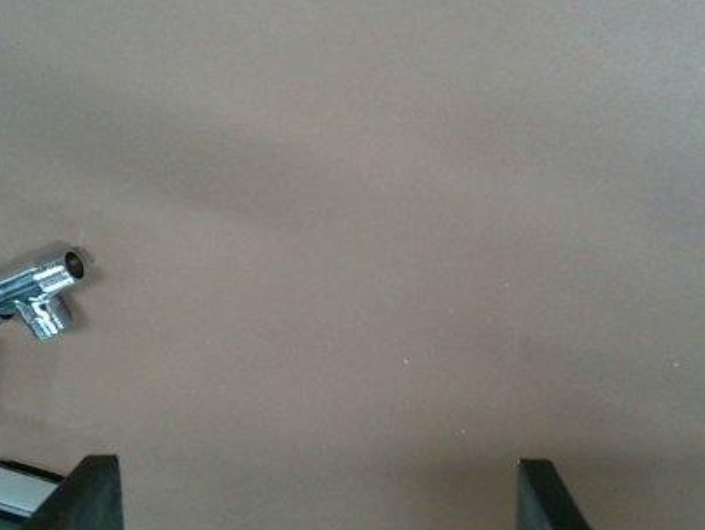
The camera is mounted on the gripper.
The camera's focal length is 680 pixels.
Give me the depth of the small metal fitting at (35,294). 12.8 inches
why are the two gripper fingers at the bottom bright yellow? They aren't yellow, they're dark, close to black.
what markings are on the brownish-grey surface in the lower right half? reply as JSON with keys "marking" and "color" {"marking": "a few tiny scattered specks", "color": "white"}
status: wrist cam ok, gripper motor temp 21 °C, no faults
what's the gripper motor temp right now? 21 °C
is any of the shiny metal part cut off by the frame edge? yes, at the left edge
